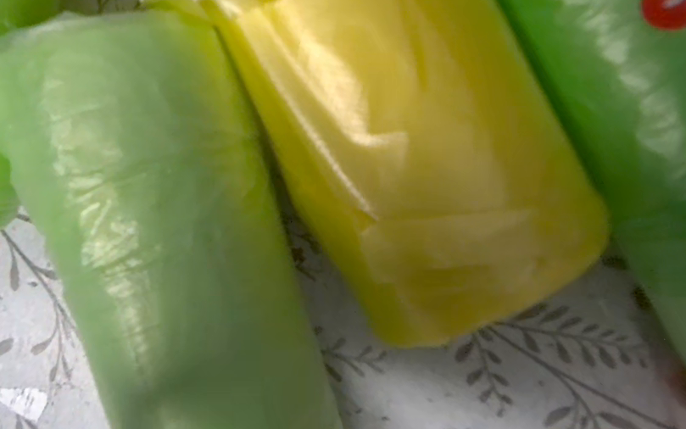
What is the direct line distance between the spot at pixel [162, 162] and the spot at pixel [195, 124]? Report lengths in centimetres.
0.9 cm
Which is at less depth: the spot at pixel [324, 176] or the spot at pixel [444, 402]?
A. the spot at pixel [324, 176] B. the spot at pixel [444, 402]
A
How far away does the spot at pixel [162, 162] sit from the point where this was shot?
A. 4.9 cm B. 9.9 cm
B
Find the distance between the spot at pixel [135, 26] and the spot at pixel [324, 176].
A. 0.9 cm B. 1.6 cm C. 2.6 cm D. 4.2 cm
D
